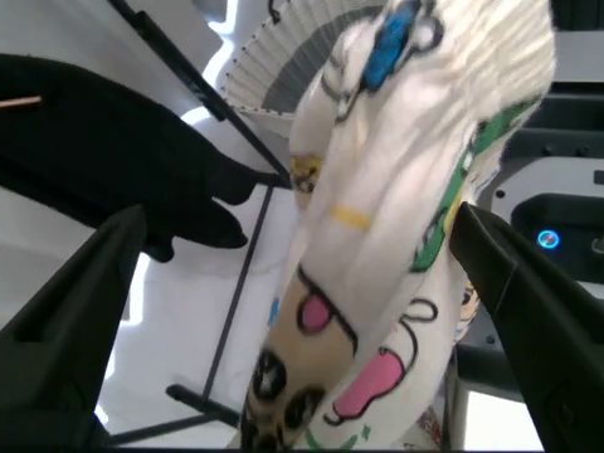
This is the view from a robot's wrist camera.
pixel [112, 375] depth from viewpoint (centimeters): 127
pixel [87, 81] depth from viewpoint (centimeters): 50
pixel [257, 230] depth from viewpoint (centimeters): 133
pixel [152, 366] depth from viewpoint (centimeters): 126
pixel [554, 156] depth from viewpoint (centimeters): 38
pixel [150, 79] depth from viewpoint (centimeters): 128
